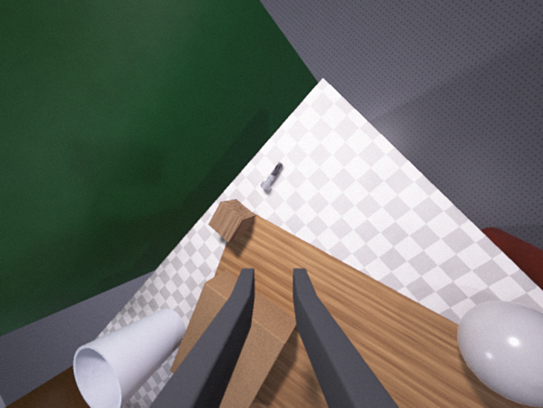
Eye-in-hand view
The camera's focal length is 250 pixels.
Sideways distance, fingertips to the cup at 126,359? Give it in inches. 5.9 inches to the left
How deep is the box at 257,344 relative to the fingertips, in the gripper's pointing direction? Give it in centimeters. 8.4 centimeters
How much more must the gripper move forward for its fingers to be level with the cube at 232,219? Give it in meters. 0.120 meters
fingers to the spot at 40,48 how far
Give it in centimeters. 20.9 centimeters
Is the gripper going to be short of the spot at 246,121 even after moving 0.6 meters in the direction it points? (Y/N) N
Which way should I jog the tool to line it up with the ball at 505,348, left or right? right
